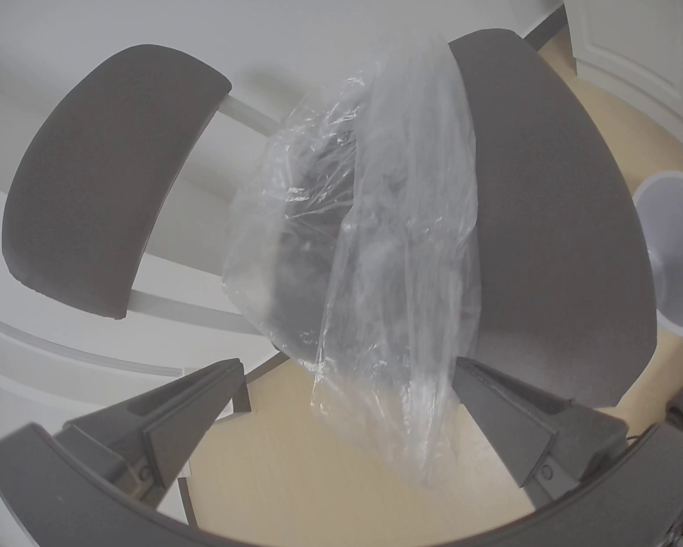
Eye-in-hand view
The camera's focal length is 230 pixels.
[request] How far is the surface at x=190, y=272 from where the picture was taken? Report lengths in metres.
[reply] I'd estimate 0.405 metres.
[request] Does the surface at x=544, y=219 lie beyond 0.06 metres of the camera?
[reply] Yes
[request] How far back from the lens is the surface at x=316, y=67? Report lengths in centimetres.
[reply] 39.4 centimetres, roughly.
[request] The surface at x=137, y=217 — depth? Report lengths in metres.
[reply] It's about 0.196 metres away.
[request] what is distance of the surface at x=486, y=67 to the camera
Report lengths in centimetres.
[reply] I'd estimate 14.6 centimetres.
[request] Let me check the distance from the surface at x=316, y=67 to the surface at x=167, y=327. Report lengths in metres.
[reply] ~0.772 metres
